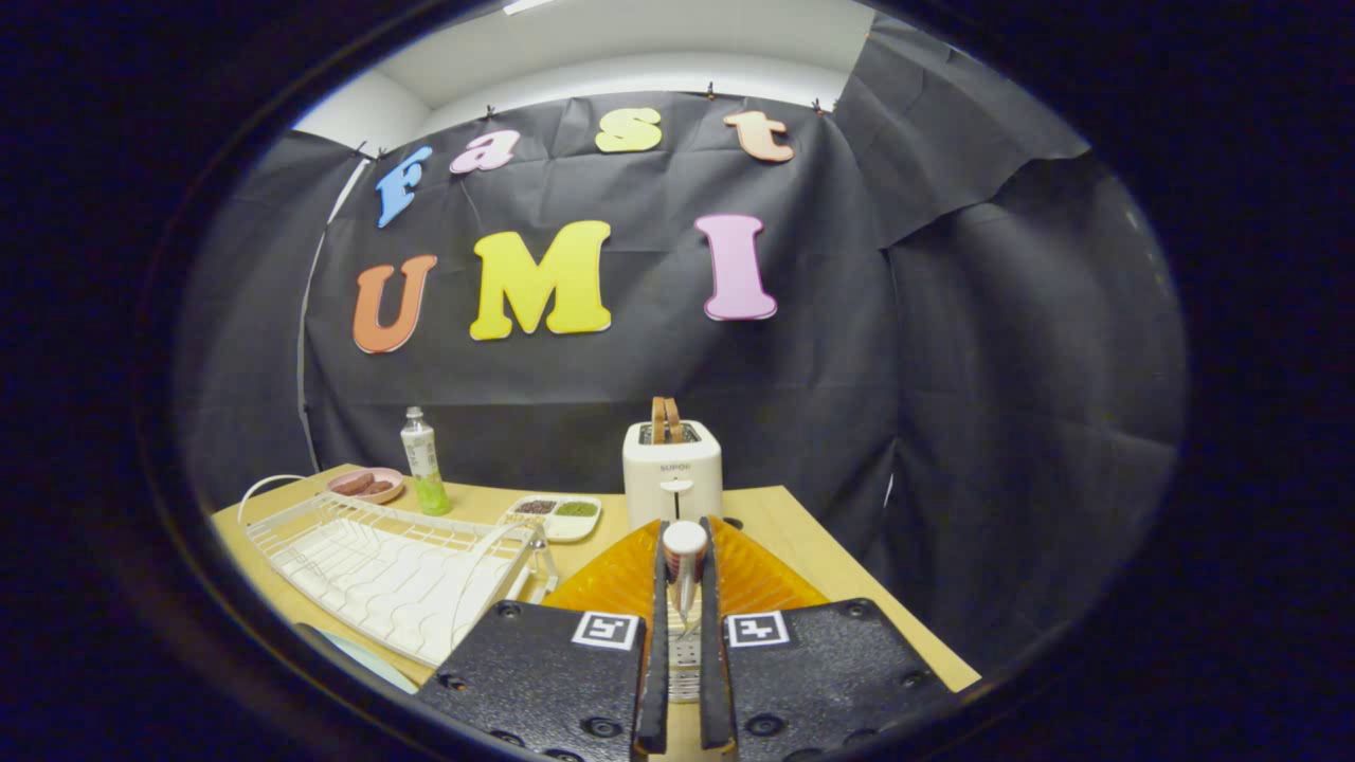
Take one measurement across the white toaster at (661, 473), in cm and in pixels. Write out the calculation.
True size ≈ 11.4 cm
Edge pixels: (623, 477), (721, 467)
Apparent size = √((721 - 623)² + (477 - 467)²) = 99 px
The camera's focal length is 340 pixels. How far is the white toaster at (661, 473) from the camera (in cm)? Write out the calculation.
Depth = focal length × true size / apparent size = 340 × 11.4 / 99 = 39.2 cm
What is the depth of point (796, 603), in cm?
7.2
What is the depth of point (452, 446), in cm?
64.7
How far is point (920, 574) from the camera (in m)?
0.543
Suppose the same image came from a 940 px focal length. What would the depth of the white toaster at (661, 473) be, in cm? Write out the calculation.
Depth = focal length × true size / apparent size = 940 × 11.4 / 99 = 108.2 cm
